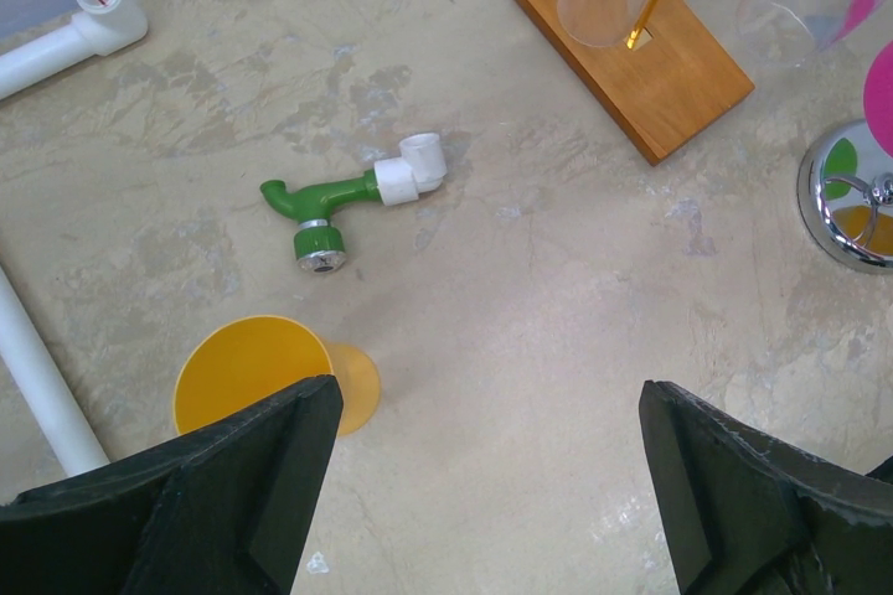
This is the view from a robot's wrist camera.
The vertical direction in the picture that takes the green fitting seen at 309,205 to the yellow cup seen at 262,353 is down.
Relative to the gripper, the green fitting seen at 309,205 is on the left.
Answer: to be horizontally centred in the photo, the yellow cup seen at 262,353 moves right.
